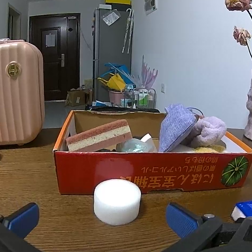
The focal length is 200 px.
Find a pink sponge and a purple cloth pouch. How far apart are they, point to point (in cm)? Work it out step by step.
Pink sponge: at (99, 135), depth ≈ 29.6 cm
Purple cloth pouch: at (176, 126), depth ≈ 30.0 cm
Gap in the image plane ≈ 12.3 cm
Depth gap = 30.0 - 29.6 = 0.4 cm
Straight-line distance = sqrt(gap in the image plane^2 + depth gap^2) = sqrt(12.3^2 + 0.4^2) = 12.3 cm
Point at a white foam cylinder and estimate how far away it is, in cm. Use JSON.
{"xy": [117, 204], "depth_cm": 22.4}
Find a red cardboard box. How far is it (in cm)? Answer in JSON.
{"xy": [157, 171], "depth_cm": 26.9}
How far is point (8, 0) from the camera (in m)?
2.223
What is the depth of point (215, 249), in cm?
6.1
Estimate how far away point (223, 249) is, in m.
0.059
